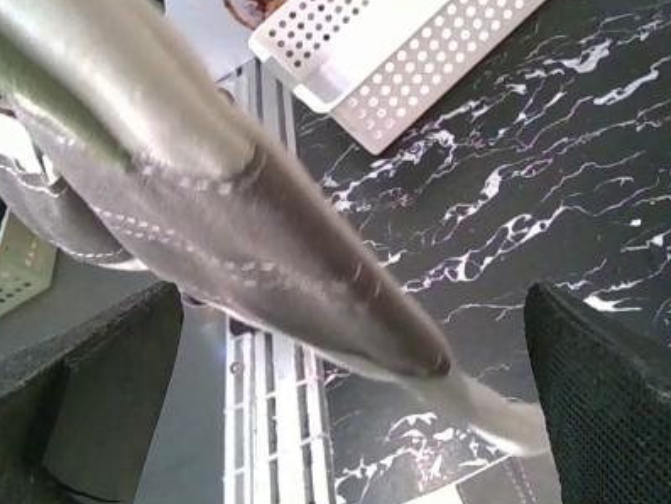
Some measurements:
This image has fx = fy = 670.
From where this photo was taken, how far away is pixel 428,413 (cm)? Roughly 45.9 cm.
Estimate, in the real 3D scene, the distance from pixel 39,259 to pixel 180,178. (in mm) roughly 805 mm
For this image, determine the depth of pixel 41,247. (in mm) I'd estimate 828 mm.
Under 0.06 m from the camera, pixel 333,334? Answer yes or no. no
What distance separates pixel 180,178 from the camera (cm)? Roughly 9.3 cm from the viewpoint.
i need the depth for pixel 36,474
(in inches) It's roughly 3.4 in from the lens.
